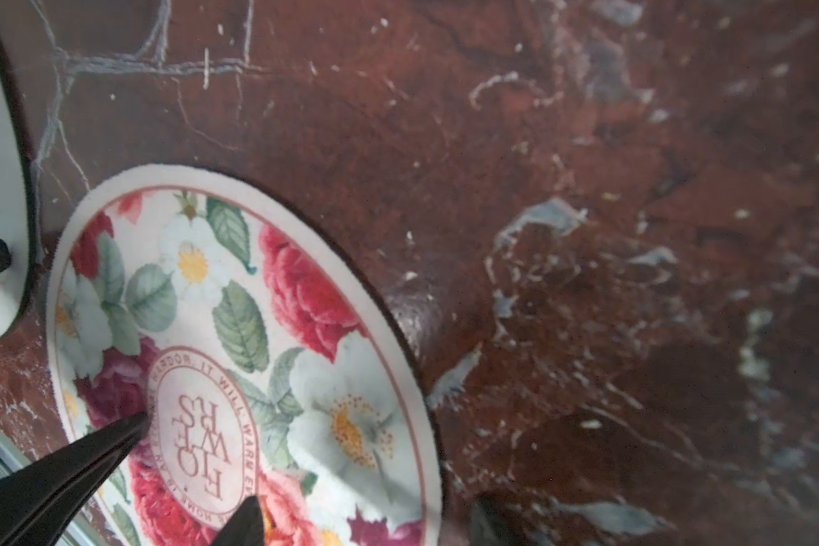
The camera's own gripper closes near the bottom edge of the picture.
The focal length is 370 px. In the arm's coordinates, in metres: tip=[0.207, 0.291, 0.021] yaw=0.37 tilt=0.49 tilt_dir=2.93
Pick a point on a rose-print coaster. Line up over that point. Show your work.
Rose-print coaster: at (242, 319)
Spot straight below the gripper: (382, 485)
Gap right in the image ≈ -0.046 m
Gap up in the image ≈ 0.041 m
Image right, in the arm's axes = (cos(yaw), sin(yaw)) = (cos(0.37), sin(0.37)) = (0.932, 0.362)
Image up, in the arm's axes = (-sin(yaw), cos(yaw)) = (-0.362, 0.932)
Move = gap right × image right + gap up × image up = -0.046 × (0.932, 0.362) + 0.041 × (-0.362, 0.932) = (-0.058, 0.022) m
Goal = tip + move = (0.207, 0.291) + (-0.058, 0.022) = (0.149, 0.313) m
Length of the move = √((-0.058)² + 0.022²) = 0.062 m
Lined up before the move (within 0.02 m)? 0.062 ≥ 0.02, so no
